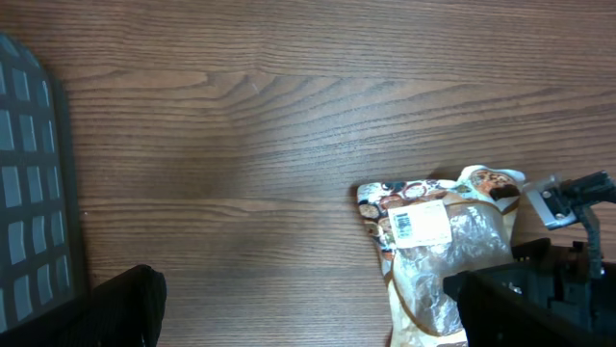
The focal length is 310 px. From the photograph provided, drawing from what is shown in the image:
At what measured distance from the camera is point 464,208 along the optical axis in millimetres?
291

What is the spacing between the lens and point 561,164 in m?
0.34

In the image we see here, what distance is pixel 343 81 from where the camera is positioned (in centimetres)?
31.3

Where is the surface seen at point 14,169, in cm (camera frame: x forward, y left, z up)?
(20.3, 19.4, 0.4)

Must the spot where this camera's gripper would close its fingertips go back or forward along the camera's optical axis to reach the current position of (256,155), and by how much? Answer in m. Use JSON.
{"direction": "forward", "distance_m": 0.212}

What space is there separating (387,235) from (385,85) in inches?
5.91

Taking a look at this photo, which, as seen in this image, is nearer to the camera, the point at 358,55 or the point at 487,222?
the point at 487,222

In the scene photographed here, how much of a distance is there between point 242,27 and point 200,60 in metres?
0.05

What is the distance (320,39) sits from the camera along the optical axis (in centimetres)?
30.9

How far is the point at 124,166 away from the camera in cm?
29.5

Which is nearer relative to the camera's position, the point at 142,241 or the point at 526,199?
the point at 142,241

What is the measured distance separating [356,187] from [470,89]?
0.16m

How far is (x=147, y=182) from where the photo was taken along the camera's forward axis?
0.30 m

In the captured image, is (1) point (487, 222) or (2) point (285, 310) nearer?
(1) point (487, 222)

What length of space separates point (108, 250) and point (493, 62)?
43.3 cm

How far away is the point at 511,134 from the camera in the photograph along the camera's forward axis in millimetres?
333

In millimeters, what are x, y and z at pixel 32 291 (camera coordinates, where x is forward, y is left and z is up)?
(210, 189, -79)

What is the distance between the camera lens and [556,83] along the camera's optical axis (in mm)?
337

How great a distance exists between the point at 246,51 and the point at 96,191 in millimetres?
195

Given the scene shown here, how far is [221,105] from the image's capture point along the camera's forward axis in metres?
0.30

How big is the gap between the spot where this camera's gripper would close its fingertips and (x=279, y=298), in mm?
240

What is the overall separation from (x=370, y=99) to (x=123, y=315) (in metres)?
0.28

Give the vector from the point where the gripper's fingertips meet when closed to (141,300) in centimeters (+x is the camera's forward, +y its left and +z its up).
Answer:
(-1.0, 4.5, -0.1)

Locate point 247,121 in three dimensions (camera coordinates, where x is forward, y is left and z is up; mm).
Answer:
(305, 61, 52)

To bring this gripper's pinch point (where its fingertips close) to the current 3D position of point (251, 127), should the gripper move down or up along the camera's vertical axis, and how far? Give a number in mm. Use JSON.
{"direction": "up", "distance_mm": 80}
